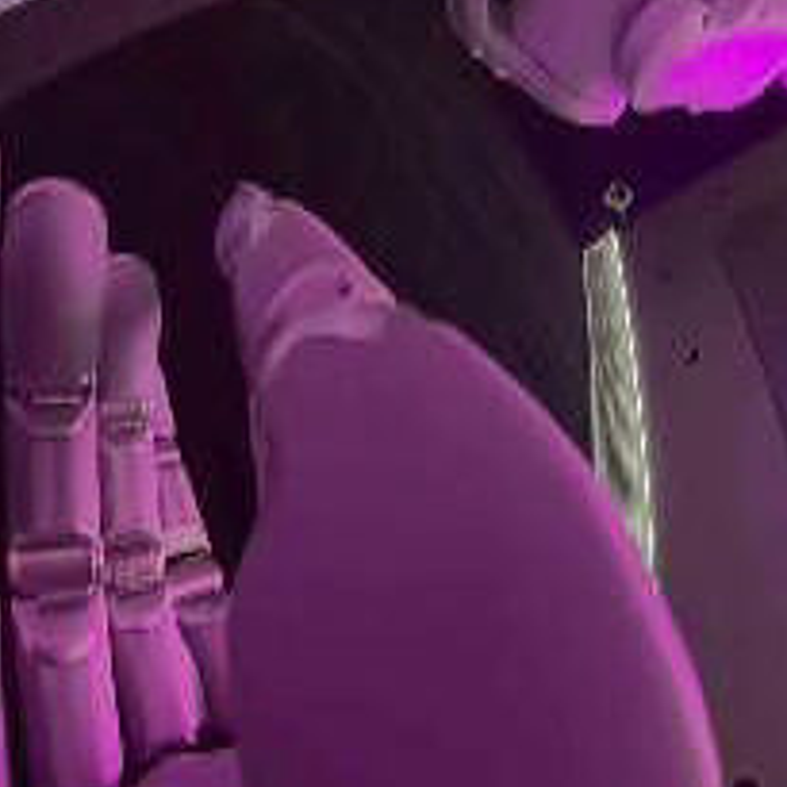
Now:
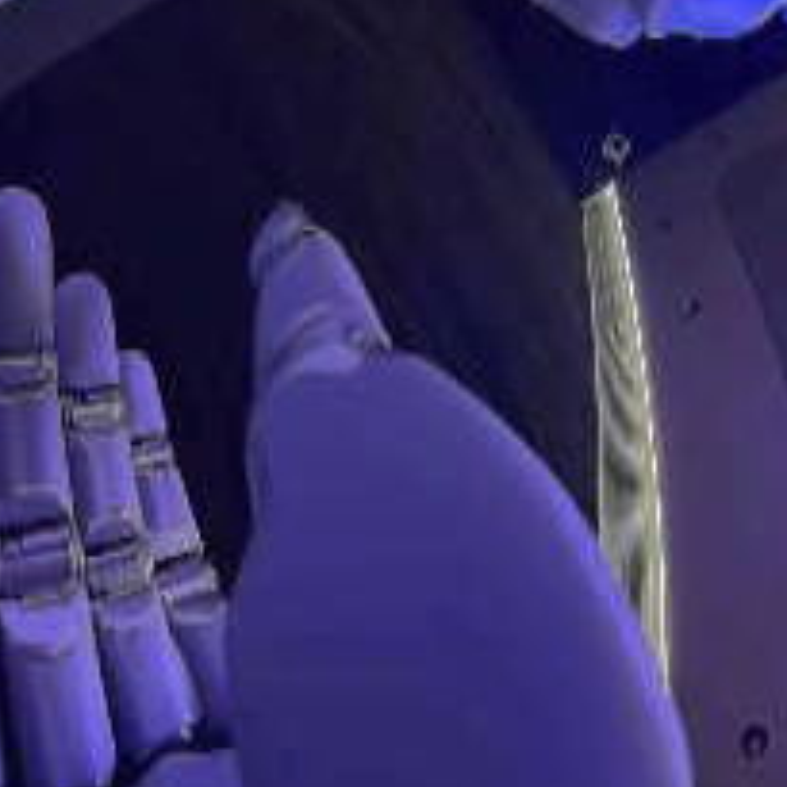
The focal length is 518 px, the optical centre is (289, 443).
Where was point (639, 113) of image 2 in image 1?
[641, 163]
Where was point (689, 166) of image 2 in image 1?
[690, 217]
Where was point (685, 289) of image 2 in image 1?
[683, 339]
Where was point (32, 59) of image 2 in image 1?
[29, 73]
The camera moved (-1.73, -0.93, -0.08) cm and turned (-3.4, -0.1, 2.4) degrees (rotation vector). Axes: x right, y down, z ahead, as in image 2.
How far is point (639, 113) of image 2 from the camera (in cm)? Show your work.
Same point in image 1: (641, 163)
Lens distortion: too large to triangulate
Depth by eye: about 204.5 cm
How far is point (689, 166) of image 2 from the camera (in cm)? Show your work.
Same point in image 1: (690, 217)
Lens distortion: too large to triangulate
Depth by eye: about 186.8 cm
